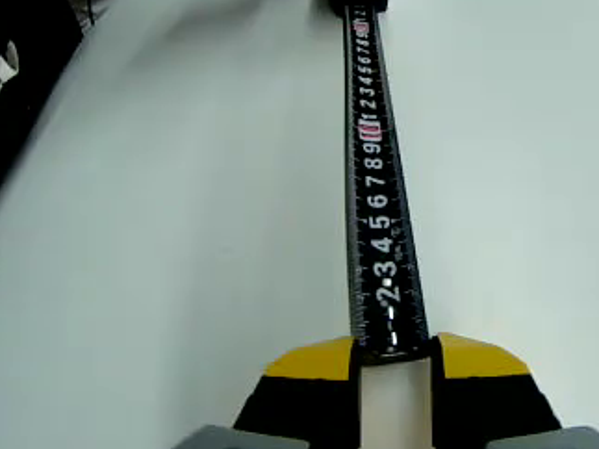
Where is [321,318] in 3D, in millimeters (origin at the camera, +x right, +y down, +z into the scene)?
(7, 35, 146)

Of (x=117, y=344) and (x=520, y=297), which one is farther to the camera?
(x=117, y=344)

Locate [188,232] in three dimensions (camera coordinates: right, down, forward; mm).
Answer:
(-53, 5, 183)

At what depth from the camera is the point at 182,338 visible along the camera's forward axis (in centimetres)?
15.6

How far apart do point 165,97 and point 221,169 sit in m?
0.091

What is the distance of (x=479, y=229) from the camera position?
0.145 m

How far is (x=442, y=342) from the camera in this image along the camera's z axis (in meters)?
0.098

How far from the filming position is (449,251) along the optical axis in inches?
5.69

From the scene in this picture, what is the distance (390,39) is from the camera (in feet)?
0.736

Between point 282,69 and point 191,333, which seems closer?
point 191,333

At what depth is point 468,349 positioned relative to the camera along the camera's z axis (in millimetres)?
91

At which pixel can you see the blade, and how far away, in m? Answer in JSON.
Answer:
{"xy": [377, 177], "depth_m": 0.159}

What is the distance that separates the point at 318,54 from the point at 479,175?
13.3 cm

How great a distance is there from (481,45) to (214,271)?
0.651ft

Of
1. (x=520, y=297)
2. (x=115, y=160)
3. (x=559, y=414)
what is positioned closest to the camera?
(x=559, y=414)

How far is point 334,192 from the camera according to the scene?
6.83 inches

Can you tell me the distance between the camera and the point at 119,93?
0.270 m

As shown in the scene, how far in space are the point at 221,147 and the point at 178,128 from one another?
40 mm
